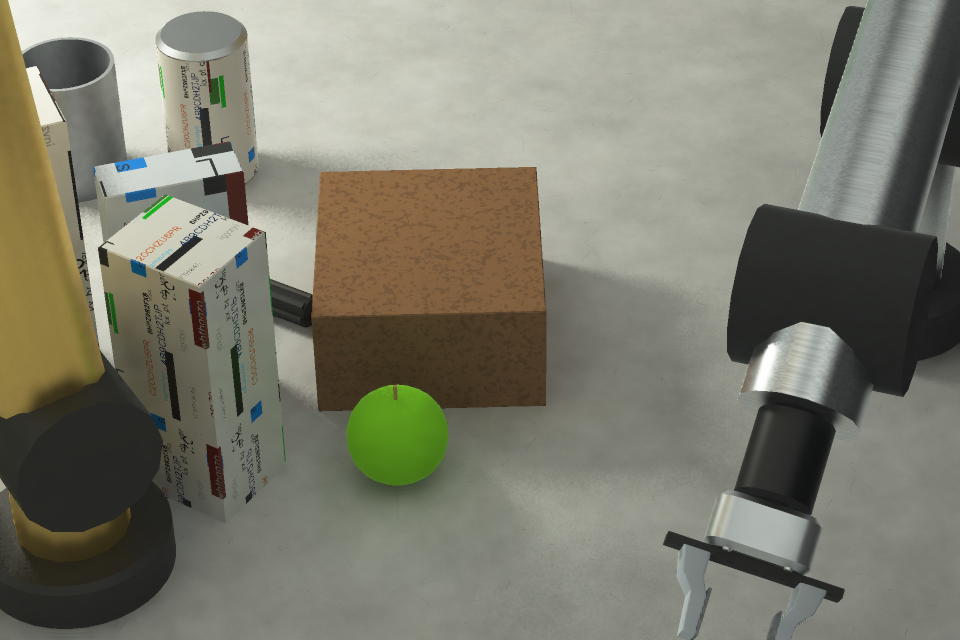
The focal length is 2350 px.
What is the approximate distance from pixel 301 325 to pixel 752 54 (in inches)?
19.17

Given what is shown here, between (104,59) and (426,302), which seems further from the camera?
(104,59)

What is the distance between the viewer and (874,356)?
1262 millimetres

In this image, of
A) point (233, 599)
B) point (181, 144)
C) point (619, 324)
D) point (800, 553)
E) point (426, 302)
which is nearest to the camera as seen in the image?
point (800, 553)

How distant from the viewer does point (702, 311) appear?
1623mm

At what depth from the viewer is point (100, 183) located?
1.437 meters

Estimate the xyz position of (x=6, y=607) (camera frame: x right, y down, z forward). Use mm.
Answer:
(-280, 170, 1392)

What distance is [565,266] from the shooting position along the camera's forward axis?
1.666m

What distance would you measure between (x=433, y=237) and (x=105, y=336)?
0.787 ft

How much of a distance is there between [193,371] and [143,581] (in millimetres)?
127

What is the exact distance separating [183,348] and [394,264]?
0.200 meters

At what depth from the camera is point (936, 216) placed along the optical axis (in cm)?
153.5

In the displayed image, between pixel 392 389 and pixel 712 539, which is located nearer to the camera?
pixel 712 539

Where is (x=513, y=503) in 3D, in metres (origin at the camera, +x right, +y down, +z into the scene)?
(0.021, 0.115, 1.472)

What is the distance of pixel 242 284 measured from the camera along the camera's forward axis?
1386mm

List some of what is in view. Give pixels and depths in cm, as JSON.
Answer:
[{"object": "can", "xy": [207, 85], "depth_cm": 168.0}]

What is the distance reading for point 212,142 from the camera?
67.32 inches

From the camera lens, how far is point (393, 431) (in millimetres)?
1448
